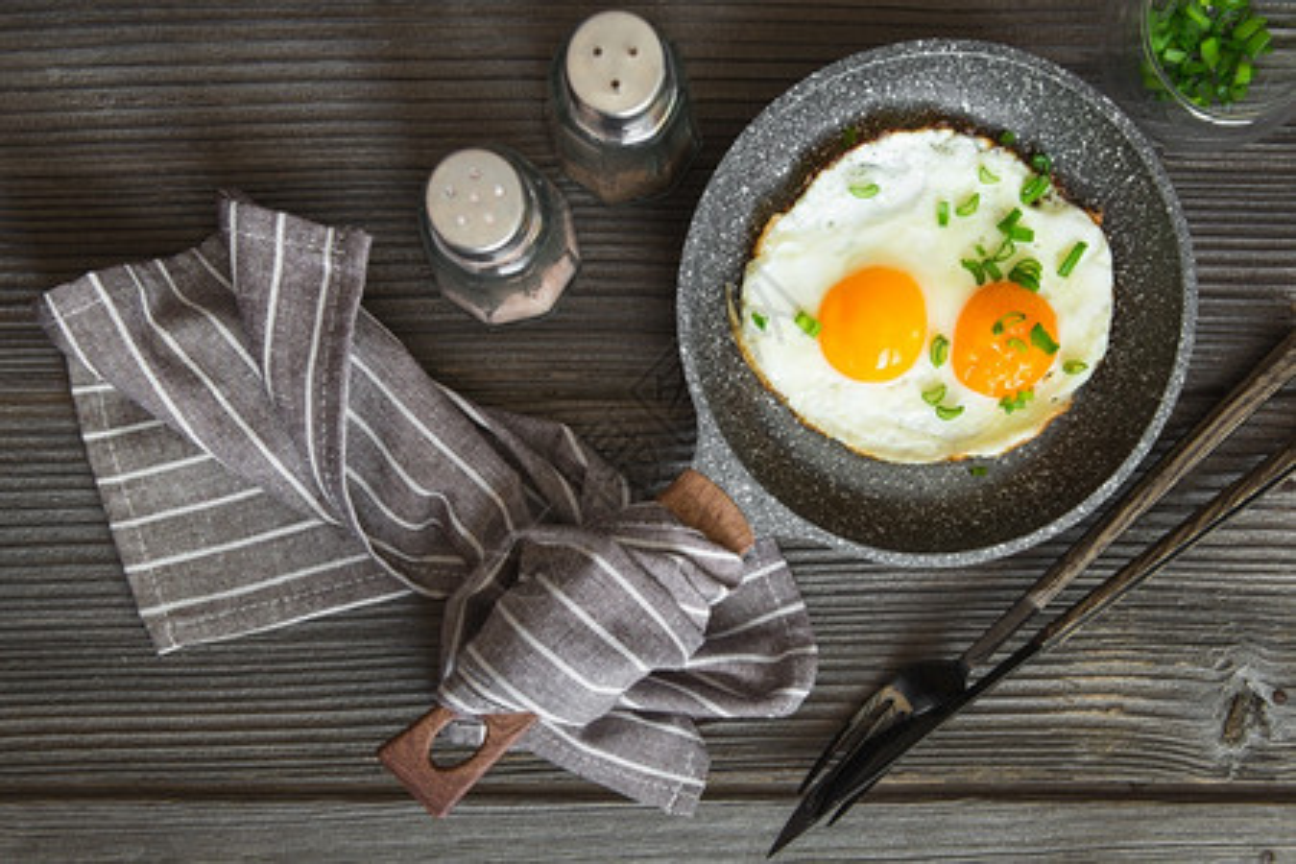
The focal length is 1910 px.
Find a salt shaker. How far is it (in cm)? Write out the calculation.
Location: (620, 108)
Edge pixels: (603, 12), (637, 197)
Span in pixels = sqrt((637 - 603)^2 + (197 - 12)^2) = 188 px
Actual span: about 6.6 cm
Depth = focal length * actual span / span in pixels = 1910 * 6.6 / 188 = 67.1 cm
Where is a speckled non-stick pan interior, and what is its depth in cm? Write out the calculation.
Location: (940, 491)
Edge pixels: (825, 537), (1061, 70)
Span in pixels = sqrt((1061 - 825)^2 + (537 - 70)^2) = 523 px
Actual span: about 20.1 cm
Depth = focal length * actual span / span in pixels = 1910 * 20.1 / 523 = 73.4 cm
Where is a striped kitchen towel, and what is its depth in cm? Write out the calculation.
Location: (404, 502)
Edge pixels: (41, 300), (773, 715)
Span in pixels = sqrt((773 - 41)^2 + (715 - 300)^2) = 841 px
Actual span: about 32.1 cm
Depth = focal length * actual span / span in pixels = 1910 * 32.1 / 841 = 72.9 cm
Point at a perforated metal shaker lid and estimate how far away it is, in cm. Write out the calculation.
Location: (614, 64)
Edge pixels: (609, 12), (623, 119)
Span in pixels = sqrt((623 - 609)^2 + (119 - 12)^2) = 108 px
Actual span: about 3.8 cm
Depth = focal length * actual span / span in pixels = 1910 * 3.8 / 108 = 67.2 cm
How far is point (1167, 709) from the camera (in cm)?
76.3
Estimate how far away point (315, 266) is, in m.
0.713
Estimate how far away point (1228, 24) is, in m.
0.731
